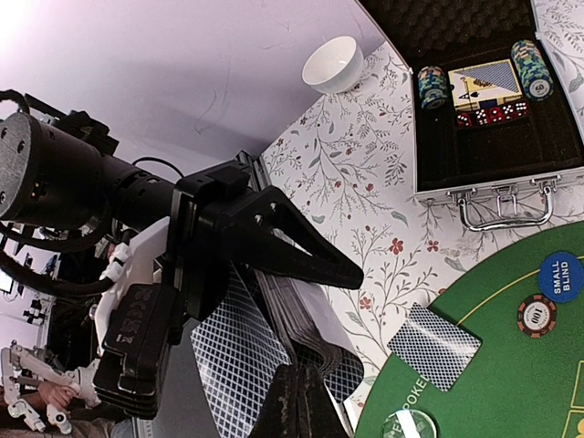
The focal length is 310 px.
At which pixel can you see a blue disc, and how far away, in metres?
(559,277), 0.213 metres

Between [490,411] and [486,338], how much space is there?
73 mm

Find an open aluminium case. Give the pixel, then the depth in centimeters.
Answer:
(497,197), 28.7 centimeters

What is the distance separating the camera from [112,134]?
576mm

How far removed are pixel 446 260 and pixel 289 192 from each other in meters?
0.290

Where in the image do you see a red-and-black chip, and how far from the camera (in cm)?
(537, 317), 21.6 cm

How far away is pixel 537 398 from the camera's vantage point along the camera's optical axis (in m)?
0.186

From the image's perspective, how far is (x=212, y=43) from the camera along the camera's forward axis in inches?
19.82

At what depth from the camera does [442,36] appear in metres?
0.340

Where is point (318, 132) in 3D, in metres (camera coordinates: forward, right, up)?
(0.538, 0.043, 0.150)

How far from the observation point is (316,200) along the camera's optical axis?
47.5 centimetres

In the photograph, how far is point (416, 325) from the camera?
298 mm

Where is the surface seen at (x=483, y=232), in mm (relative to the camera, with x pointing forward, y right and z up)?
(290, 202, -16)

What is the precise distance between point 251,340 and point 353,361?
0.155 ft

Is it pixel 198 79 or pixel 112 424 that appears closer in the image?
pixel 198 79

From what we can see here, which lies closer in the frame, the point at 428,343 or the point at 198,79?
the point at 428,343

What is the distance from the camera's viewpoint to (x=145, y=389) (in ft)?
0.277

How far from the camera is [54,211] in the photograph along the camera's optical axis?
130mm

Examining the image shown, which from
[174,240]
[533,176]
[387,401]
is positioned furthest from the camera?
[387,401]

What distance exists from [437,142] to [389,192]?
0.299 feet
